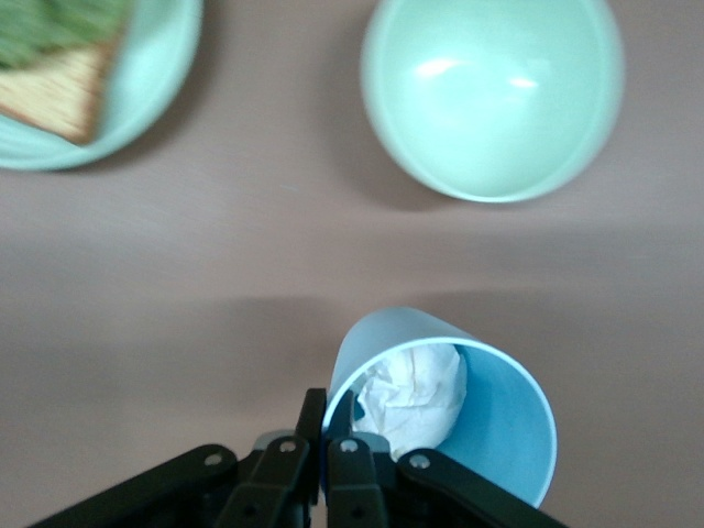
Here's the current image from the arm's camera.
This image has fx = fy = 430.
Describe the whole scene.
A black gripper is at the rim of a tipped blue cup with crumpled white material inside, on a greyish surface. An empty pale green bowl sits at the upper right. At the upper left, a pale green plate holds a slice of bread with something green on it.

Work out how far pixel x=40, y=119 is from the camera's viewpoint. No need to be exact. Reply in plain English.
241 mm or so.

Check if pixel x=647, y=140 is closer to camera than the crumpled white paper @ x=417, y=391. True or false?
false

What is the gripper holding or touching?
A blue cup

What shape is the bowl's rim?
Round

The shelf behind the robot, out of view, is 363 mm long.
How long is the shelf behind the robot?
363 mm

